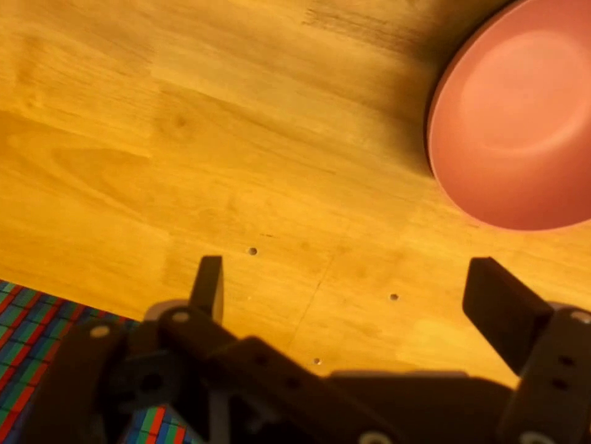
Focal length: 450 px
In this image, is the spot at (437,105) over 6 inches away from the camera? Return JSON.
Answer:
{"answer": true}
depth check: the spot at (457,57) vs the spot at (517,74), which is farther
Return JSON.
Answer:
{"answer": "spot at (517,74)"}
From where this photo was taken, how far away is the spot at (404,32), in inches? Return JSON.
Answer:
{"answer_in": 13.9}
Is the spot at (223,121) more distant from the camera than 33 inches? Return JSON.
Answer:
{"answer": false}
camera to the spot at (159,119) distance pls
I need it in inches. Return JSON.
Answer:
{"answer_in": 15.7}
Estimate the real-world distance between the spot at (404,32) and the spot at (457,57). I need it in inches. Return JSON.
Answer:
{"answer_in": 2.3}
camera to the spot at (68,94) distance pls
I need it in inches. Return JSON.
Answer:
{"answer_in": 15.4}
